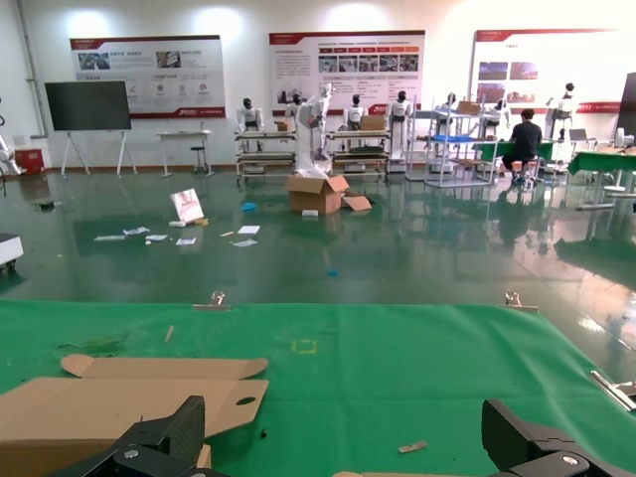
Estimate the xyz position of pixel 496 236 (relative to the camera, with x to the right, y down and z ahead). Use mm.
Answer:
(1878, -53, 4137)

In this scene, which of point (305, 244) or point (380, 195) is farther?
point (380, 195)

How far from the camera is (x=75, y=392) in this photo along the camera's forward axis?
487 mm

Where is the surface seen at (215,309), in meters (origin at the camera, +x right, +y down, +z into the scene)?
(-0.203, 0.133, 0.754)

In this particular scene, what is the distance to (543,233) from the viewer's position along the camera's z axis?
13.911 feet

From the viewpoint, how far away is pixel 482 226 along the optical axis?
14.523ft

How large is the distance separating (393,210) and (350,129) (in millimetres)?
2299

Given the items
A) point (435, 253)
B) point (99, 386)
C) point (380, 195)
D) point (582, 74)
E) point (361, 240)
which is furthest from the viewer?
point (582, 74)

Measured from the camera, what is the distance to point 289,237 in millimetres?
3969

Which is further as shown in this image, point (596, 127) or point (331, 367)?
point (596, 127)

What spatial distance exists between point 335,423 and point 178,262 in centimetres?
309.9

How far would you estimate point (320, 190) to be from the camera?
4.18 metres

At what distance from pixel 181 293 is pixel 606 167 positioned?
4.21 meters

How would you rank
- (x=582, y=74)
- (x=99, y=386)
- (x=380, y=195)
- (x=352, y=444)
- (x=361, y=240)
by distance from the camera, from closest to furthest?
(x=352, y=444)
(x=99, y=386)
(x=361, y=240)
(x=380, y=195)
(x=582, y=74)

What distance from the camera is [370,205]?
15.762ft

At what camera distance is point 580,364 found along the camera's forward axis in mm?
575

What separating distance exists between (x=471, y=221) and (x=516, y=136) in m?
1.99

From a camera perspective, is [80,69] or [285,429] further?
[80,69]

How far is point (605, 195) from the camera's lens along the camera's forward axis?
5494mm

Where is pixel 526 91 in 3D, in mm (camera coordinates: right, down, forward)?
(3425, -2479, 6414)

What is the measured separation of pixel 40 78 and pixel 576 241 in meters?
8.07

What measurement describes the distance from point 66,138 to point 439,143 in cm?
629.1

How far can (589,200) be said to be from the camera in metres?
5.40
